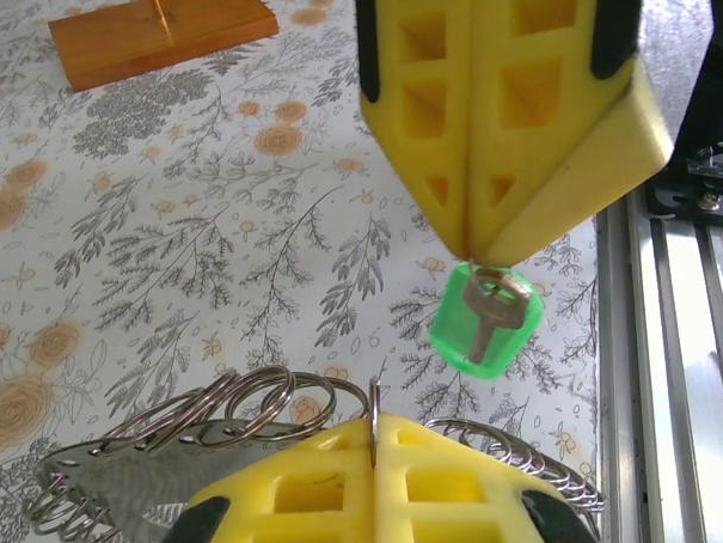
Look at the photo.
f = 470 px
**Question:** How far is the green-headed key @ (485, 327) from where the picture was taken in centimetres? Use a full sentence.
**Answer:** The distance between the camera and the green-headed key @ (485, 327) comes out to 10.7 centimeters.

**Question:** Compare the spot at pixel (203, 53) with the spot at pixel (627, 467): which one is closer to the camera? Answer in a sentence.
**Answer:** For the spot at pixel (203, 53) versus the spot at pixel (627, 467), closer to the camera is the spot at pixel (627, 467).

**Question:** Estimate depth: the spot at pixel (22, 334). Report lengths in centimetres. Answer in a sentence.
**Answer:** The spot at pixel (22, 334) has a depth from the camera of 28.5 centimeters.

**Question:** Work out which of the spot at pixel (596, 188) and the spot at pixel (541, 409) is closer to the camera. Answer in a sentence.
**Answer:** Between the spot at pixel (541, 409) and the spot at pixel (596, 188), the nearer to the camera turns out to be the spot at pixel (596, 188).

